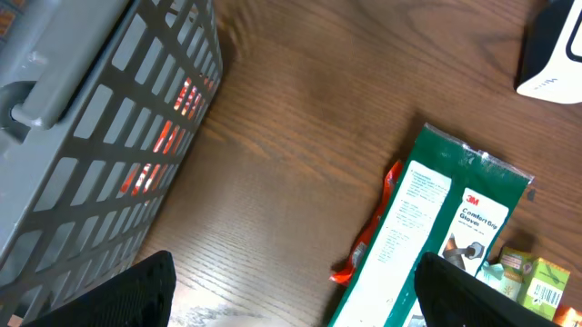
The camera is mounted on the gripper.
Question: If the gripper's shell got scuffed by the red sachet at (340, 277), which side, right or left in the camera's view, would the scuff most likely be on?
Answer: Right.

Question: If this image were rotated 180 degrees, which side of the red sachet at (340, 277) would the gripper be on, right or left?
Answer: Right.

